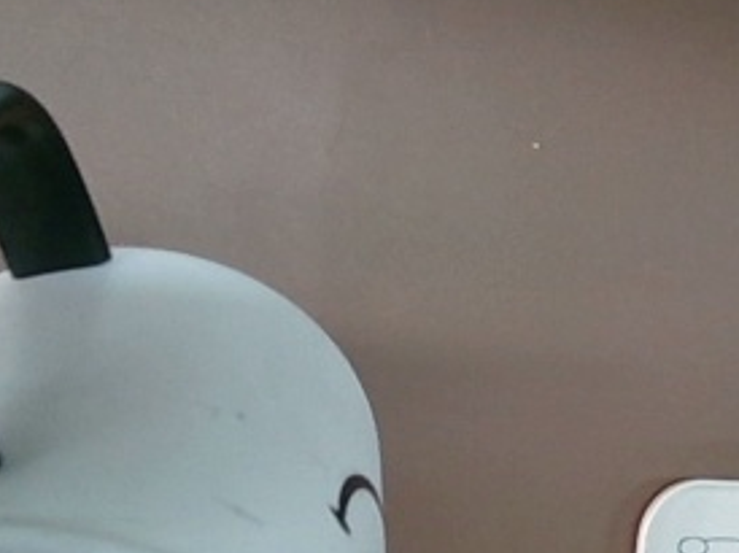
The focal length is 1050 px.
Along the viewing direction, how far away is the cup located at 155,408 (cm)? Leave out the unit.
12.6
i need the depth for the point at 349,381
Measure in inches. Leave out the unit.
6.4
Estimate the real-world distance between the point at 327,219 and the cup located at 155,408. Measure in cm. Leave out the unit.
40.3
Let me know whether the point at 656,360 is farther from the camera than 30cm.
yes
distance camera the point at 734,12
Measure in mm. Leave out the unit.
563
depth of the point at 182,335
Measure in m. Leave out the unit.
0.145
